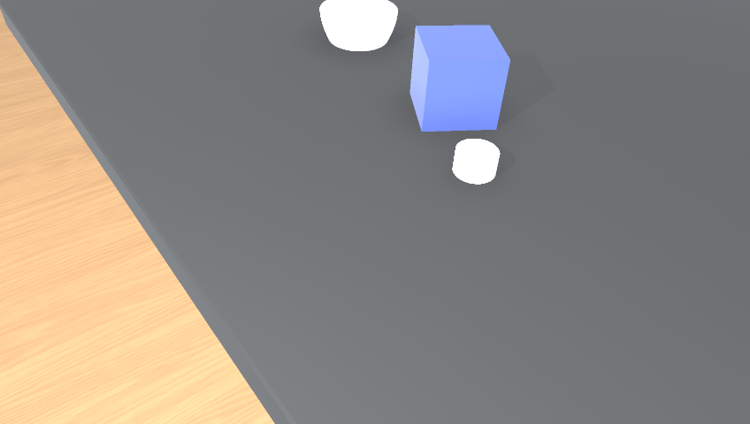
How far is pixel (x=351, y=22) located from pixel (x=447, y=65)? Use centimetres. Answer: 20.8cm
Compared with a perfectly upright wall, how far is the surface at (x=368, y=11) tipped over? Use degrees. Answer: 16°
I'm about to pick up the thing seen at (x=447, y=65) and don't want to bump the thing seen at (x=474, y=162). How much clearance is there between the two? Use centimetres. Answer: 3.7cm
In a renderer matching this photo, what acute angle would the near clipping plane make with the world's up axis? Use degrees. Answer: 41°
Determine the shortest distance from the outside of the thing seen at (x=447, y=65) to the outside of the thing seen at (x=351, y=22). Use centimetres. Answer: 7.7cm
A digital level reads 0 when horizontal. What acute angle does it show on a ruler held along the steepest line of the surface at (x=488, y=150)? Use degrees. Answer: 0°
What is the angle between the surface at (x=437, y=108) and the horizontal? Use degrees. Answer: 90°
